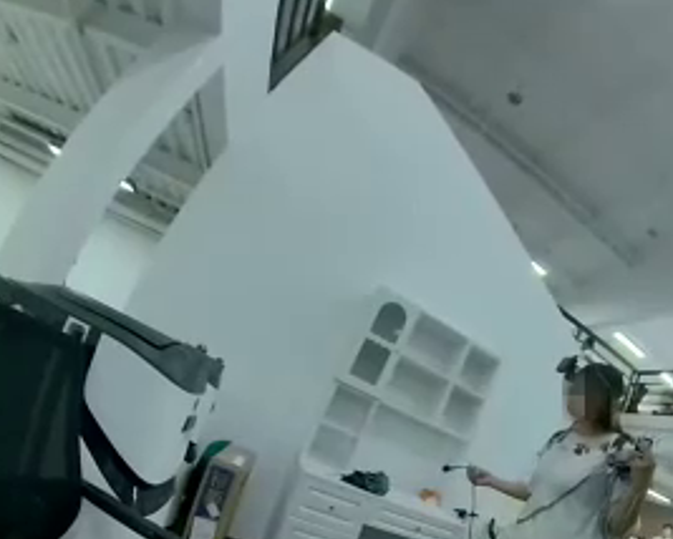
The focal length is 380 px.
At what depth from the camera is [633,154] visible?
4.551 metres

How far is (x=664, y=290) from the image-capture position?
196.99 inches

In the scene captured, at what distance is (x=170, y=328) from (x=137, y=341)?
1364mm

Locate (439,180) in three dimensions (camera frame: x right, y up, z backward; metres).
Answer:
(0.727, 0.691, -2.907)

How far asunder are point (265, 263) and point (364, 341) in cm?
78.6

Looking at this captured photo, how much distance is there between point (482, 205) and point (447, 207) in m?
0.312

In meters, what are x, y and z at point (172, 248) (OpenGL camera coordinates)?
(-0.990, 0.161, -2.499)

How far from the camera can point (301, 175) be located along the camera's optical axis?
2.744 m

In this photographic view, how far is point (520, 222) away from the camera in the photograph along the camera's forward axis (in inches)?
266.12

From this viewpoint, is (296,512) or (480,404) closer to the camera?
(296,512)

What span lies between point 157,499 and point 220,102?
82.83 inches

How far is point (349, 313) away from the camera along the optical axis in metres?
2.487

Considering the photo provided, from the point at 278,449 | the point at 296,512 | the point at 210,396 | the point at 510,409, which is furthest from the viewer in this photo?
the point at 510,409

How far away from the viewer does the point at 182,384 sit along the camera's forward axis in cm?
113.0

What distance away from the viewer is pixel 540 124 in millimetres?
5301

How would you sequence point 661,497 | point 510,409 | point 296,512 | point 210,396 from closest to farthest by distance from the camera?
point 296,512, point 210,396, point 510,409, point 661,497

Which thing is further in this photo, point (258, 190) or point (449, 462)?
point (258, 190)

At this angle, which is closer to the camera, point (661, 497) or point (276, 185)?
point (276, 185)

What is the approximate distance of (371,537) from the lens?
209.5cm

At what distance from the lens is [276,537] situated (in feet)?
5.269

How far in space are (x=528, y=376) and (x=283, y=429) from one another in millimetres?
1805

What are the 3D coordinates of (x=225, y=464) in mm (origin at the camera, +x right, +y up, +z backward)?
(-525, -788, -1566)

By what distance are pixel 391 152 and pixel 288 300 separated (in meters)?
1.307
